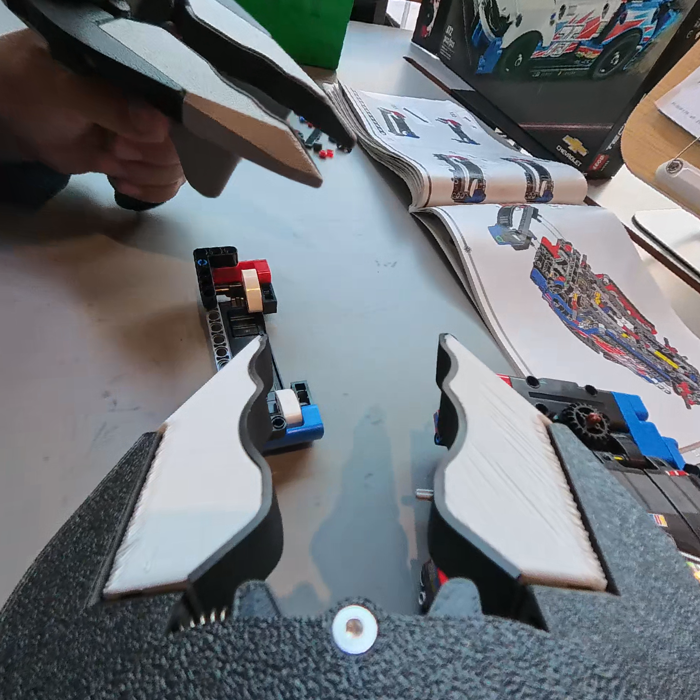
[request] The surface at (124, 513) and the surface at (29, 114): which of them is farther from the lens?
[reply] the surface at (29, 114)
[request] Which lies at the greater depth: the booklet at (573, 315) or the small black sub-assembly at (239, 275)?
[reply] the booklet
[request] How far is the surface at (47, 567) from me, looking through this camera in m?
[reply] 0.061 m
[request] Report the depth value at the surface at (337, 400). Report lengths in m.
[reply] 0.213 m
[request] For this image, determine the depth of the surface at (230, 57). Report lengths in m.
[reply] 0.209 m
